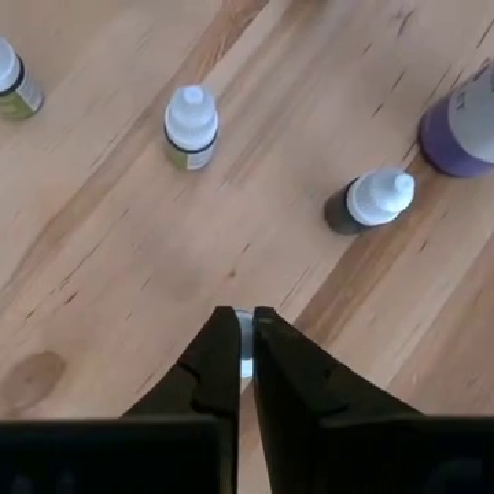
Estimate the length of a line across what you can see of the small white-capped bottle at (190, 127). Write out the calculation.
True size: about 1.8 cm
Edge pixels: (165, 127), (218, 127)
Apparent size = 218 - 165 = 53 px
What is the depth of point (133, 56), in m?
0.180
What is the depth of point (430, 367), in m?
0.173
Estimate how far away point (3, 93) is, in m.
0.154
